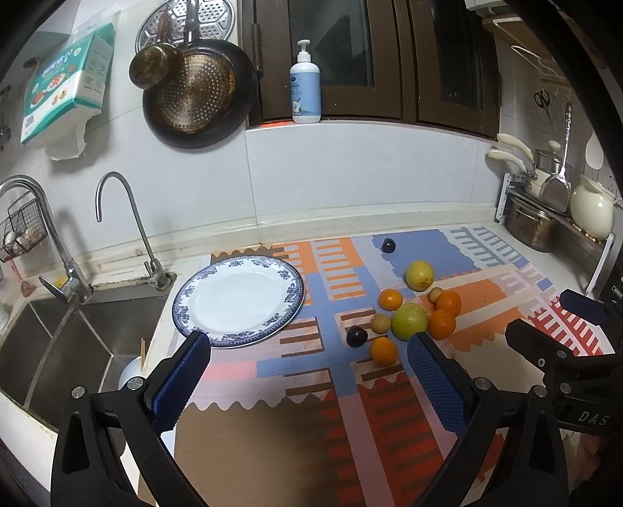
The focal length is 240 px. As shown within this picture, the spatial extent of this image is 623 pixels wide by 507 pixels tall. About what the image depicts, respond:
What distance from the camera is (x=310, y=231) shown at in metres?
0.53

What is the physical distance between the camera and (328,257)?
1.523 ft

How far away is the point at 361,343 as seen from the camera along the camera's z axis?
28.3 cm

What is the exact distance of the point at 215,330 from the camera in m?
0.31

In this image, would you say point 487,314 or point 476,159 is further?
point 476,159

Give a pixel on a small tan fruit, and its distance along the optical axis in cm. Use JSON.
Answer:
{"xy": [380, 323], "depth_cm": 29.3}

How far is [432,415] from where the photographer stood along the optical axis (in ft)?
0.64

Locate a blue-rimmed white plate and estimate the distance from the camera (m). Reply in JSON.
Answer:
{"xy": [238, 300], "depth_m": 0.371}

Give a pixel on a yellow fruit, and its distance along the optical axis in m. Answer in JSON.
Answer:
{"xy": [419, 275], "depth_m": 0.346}

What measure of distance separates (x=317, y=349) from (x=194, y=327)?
0.18m

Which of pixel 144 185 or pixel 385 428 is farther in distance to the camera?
pixel 144 185

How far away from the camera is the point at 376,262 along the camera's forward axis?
442 millimetres

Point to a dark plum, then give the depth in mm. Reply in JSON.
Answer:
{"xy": [356, 336], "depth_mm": 279}

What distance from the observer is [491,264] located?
41.0 cm

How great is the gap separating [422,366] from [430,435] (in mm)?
175

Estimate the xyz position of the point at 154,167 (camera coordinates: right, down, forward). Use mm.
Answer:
(-322, -204, 395)

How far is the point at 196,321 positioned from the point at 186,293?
0.242 feet

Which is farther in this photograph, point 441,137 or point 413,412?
point 441,137

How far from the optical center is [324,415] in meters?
0.21

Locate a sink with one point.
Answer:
(70, 339)

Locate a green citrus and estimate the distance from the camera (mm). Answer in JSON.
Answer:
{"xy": [409, 321], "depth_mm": 272}

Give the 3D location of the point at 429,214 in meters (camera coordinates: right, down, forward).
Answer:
(0.310, -0.128, 0.548)

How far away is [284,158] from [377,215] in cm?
24.4
